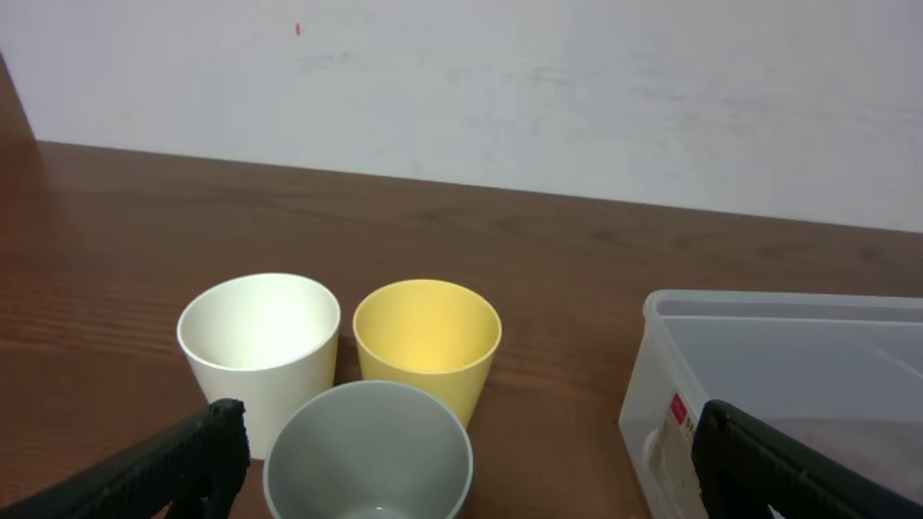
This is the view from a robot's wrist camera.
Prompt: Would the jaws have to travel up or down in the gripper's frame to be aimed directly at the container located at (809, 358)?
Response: Move down.

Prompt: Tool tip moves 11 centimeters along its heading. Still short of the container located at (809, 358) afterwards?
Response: Yes.

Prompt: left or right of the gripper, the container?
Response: Hmm, right.

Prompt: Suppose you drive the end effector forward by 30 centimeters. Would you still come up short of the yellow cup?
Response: No.

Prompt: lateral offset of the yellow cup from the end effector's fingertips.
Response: 2.4 centimeters to the left, roughly.

